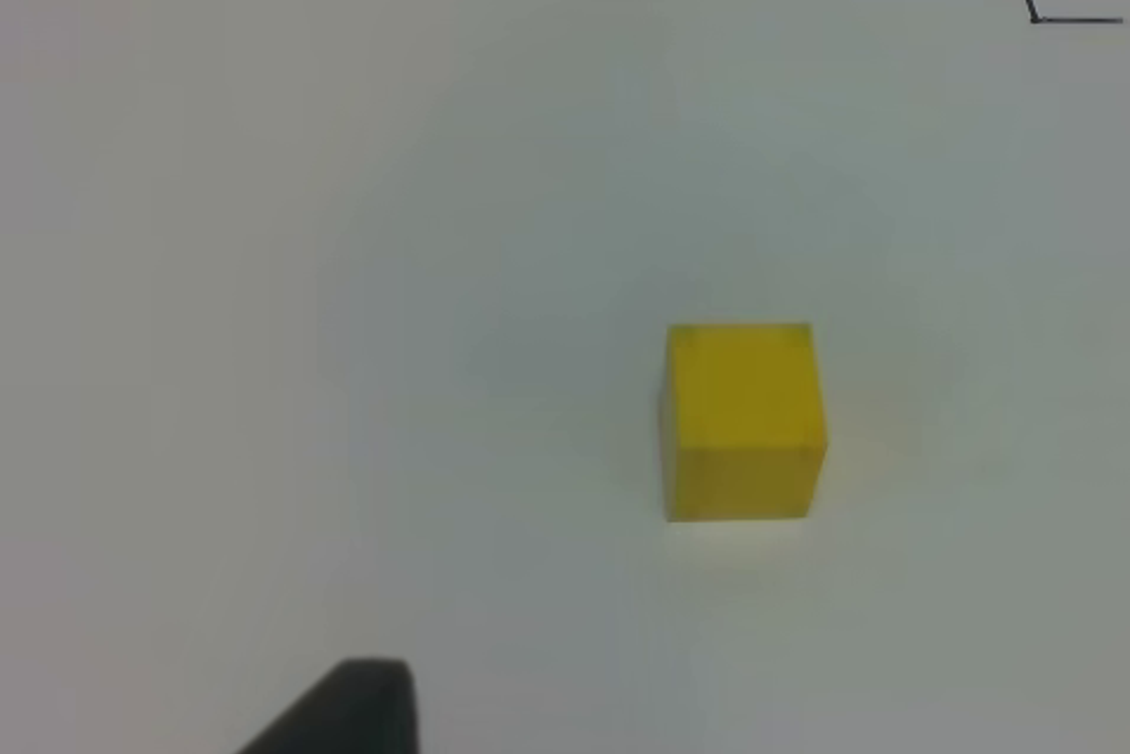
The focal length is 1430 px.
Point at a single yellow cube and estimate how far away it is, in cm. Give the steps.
Position in the image: (741, 421)
Edge pixels: (747, 325), (747, 518)
Span in pixels = 518 - 325 = 193 px
Physical span ~ 5.4 cm
Depth = focal length * physical span / span in pixels = 1430 * 5.4 / 193 = 40.0 cm
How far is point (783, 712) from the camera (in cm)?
36.7
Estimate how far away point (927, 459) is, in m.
0.415
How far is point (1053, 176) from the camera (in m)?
0.487
